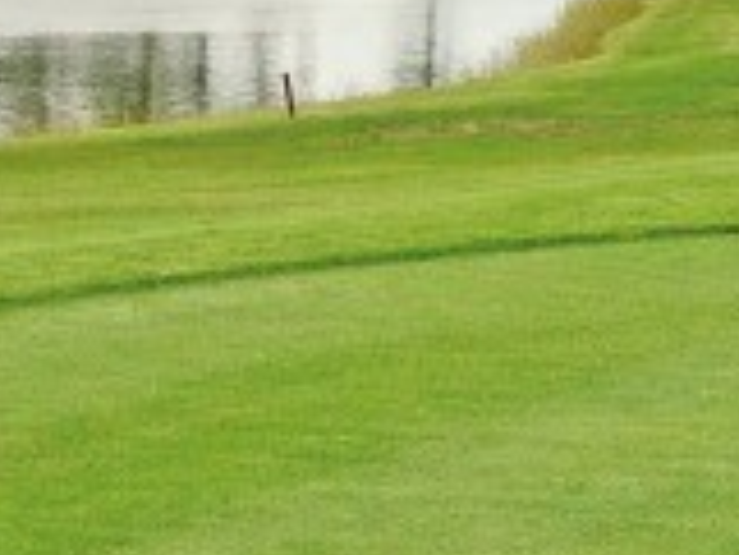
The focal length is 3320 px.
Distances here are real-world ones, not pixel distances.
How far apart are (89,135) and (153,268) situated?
22290mm

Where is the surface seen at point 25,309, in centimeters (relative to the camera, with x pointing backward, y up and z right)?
(-1382, -13, -142)

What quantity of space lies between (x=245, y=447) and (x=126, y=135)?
2669cm

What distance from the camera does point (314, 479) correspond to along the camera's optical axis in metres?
9.88

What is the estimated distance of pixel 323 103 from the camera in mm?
42217

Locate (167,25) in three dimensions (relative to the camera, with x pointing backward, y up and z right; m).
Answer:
(-57.35, 4.36, -3.49)

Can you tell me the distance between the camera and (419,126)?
36.7m

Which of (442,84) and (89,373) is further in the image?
(442,84)

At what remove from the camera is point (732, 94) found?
139 feet

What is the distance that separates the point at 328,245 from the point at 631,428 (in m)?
5.87

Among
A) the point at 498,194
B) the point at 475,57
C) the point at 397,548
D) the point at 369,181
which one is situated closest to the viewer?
the point at 397,548

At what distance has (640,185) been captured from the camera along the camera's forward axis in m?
20.6

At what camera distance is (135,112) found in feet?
142

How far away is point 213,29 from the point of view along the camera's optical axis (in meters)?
56.4

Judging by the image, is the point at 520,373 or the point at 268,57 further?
the point at 268,57

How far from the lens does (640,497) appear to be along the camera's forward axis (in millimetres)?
9698

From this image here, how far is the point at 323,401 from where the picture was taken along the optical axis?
36.8ft

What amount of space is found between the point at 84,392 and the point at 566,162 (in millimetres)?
21794

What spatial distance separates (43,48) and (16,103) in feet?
27.0

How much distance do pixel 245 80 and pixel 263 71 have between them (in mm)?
1455

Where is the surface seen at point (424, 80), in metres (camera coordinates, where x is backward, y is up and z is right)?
(-47.80, 2.84, 0.79)

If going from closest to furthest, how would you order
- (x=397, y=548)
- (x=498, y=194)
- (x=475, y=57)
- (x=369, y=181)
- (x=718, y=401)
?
(x=397, y=548) → (x=718, y=401) → (x=498, y=194) → (x=369, y=181) → (x=475, y=57)
